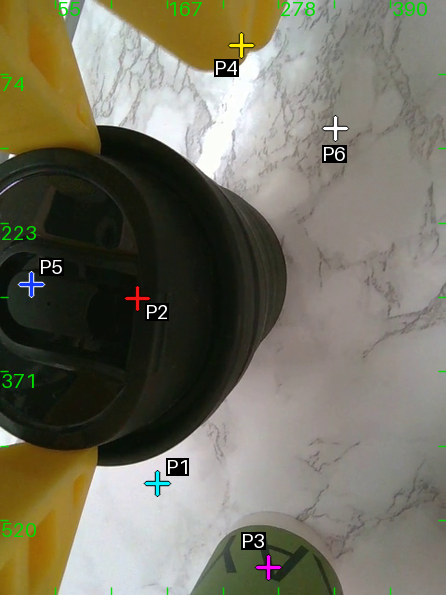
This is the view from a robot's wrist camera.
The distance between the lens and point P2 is 7 cm.
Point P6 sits 16 cm from the camera.
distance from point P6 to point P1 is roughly 21 cm
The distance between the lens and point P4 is 9 cm.
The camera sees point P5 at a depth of 8 cm.
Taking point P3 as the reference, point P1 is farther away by 6 cm.
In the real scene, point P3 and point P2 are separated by 14 cm, point to point.
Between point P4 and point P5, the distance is 8 cm.
